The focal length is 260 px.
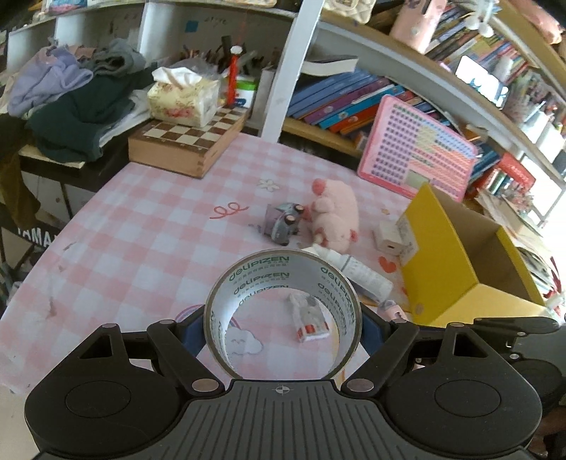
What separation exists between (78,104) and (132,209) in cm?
28.1

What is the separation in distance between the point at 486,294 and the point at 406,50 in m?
0.502

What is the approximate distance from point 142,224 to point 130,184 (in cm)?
9.6

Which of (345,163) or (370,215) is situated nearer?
(370,215)

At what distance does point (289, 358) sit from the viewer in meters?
0.251

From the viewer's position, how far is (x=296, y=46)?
0.430 m

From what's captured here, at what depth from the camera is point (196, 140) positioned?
15.70 inches

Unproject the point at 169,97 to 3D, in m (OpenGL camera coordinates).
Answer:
(-0.197, 0.253, -0.374)

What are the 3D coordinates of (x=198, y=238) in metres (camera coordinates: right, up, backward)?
(-0.109, 0.007, -0.325)

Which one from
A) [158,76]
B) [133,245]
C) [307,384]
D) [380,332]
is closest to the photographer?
[307,384]

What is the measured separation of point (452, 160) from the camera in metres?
0.570

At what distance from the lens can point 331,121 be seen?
0.618 metres

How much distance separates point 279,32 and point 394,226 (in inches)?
26.53

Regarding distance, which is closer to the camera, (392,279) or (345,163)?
(392,279)

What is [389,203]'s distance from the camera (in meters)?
0.549

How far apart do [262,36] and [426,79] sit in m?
0.527

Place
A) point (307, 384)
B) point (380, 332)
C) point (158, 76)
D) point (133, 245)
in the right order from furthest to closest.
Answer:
point (158, 76) → point (133, 245) → point (380, 332) → point (307, 384)

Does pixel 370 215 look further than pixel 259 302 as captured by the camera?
Yes

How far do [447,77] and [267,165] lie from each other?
0.475 meters

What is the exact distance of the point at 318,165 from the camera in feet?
1.858

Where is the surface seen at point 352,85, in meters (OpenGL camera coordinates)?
(0.168, 0.388, -0.549)

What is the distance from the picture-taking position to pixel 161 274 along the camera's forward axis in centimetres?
27.3

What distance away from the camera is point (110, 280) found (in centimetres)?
24.4
